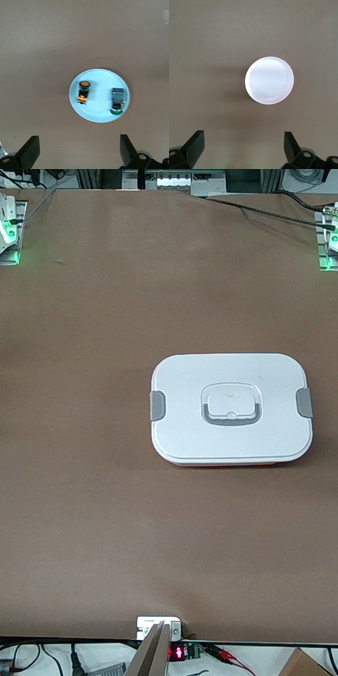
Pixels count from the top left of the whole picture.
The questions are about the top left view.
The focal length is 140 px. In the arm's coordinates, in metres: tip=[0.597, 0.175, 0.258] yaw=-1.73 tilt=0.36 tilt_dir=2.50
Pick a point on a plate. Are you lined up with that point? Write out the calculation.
Plate: pixel (98, 115)
Spot straight below the gripper: (100, 71)
Error right in the picture ≈ -0.006 m
Error up in the picture ≈ -0.154 m
Picture right, in the arm's axes = (cos(yaw), sin(yaw)) = (cos(-1.73), sin(-1.73)) = (-0.159, -0.987)
Picture up, in the arm's axes = (-sin(yaw), cos(yaw)) = (0.987, -0.159)
Move = error right × picture right + error up × picture up = -0.006 × (-0.159, -0.987) + (-0.154) × (0.987, -0.159) = (-0.151, 0.030) m
New position = tip + move = (0.597, 0.175) + (-0.151, 0.030) = (0.446, 0.205) m
Length of the move = √((-0.151)² + 0.030²) = 0.154 m
Lined up (within 0.02 m)? 0.154 ≥ 0.02, so no
